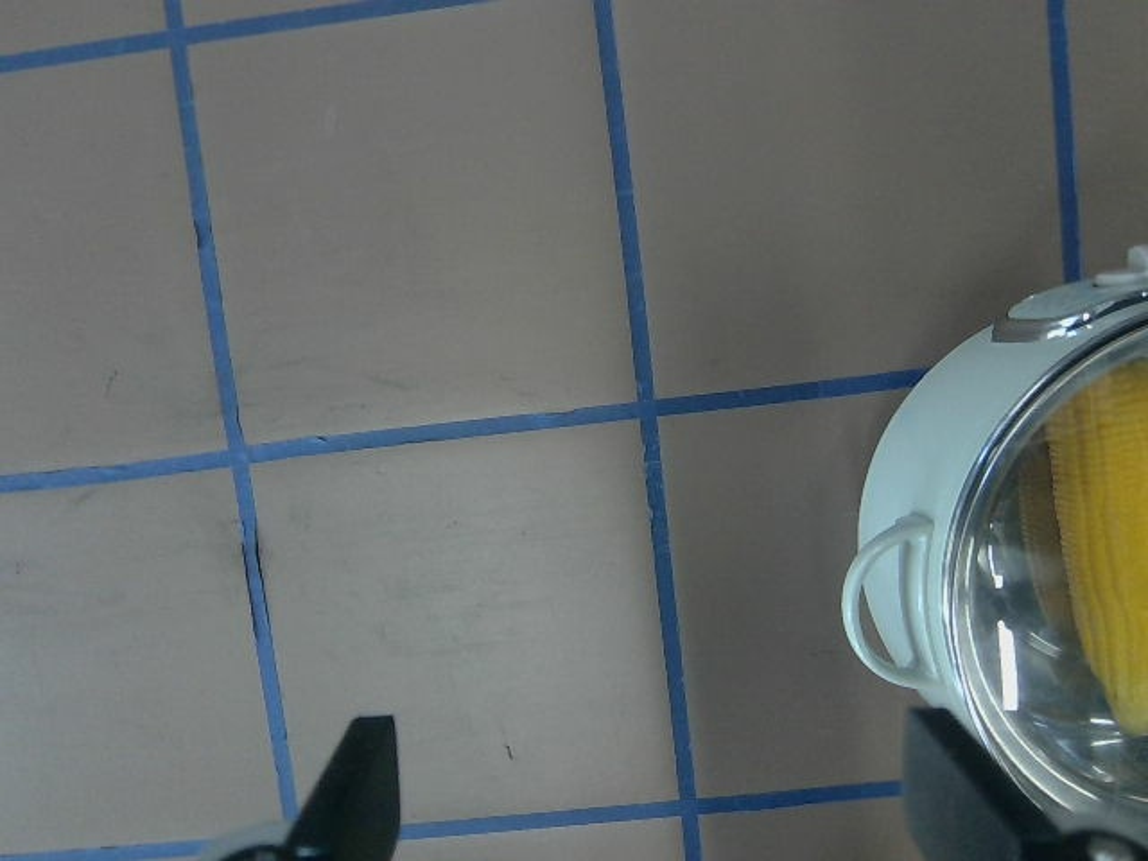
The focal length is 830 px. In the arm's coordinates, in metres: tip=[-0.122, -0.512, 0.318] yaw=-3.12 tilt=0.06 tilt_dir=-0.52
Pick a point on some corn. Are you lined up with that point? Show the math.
Corn: at (1098, 434)
Going straight down, the gripper lands at: (630, 492)
Error right in the picture ≈ 0.209 m
Error up in the picture ≈ 0.039 m
Picture right, in the arm's axes = (cos(yaw), sin(yaw)) = (cos(-3.12), sin(-3.12)) = (-1.000, -0.022)
Picture up, in the arm's axes = (-sin(yaw), cos(yaw)) = (0.022, -1.000)
Move = error right × picture right + error up × picture up = 0.209 × (-1.000, -0.022) + 0.039 × (0.022, -1.000) = (-0.208, -0.044) m
Goal = tip + move = (-0.122, -0.512) + (-0.208, -0.044) = (-0.330, -0.556) m
Distance to move = √((-0.208)² + (-0.044)²) = 0.213 m
Lined up (within 0.02 m)? 0.213 ≥ 0.02, so no
